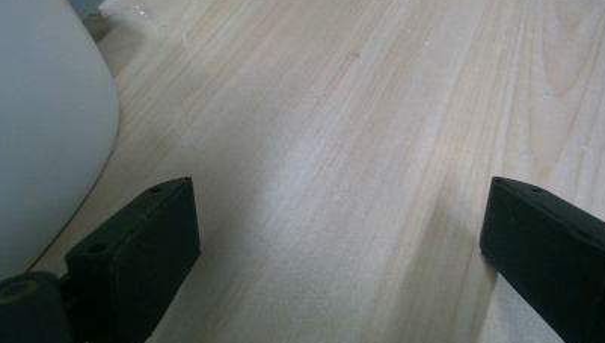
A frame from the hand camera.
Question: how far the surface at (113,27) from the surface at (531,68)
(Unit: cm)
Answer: About 18.4 cm

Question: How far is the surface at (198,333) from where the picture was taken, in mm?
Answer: About 90 mm

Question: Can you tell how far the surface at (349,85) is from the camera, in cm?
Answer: About 13.2 cm

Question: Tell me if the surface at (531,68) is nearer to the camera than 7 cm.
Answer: No

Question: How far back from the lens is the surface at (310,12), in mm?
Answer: About 153 mm

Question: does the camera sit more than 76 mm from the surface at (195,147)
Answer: Yes

